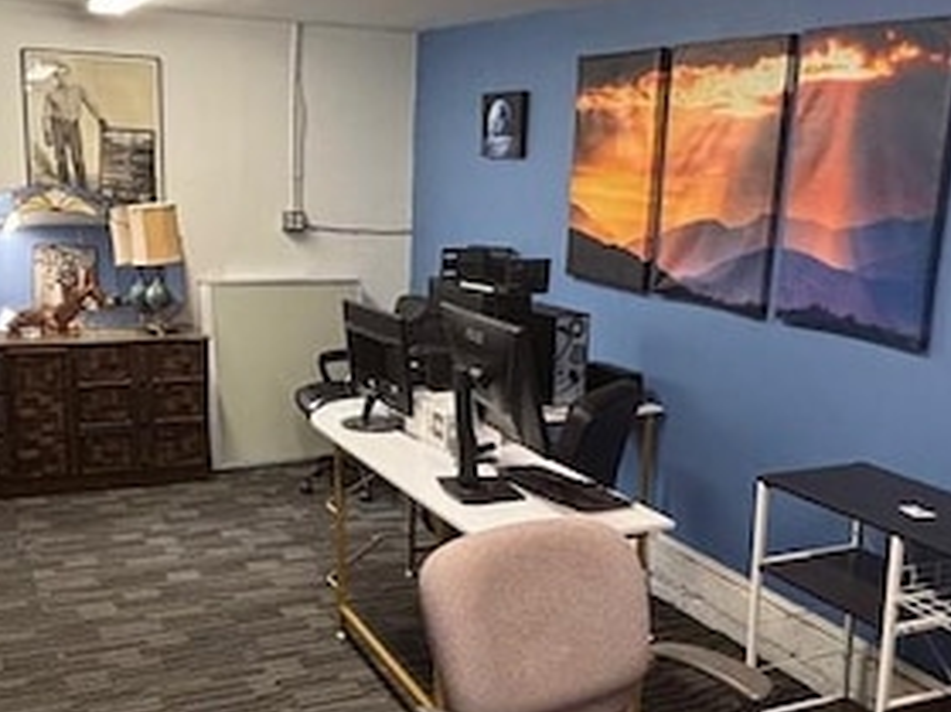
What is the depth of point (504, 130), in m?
5.445
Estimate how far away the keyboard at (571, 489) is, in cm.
322.5
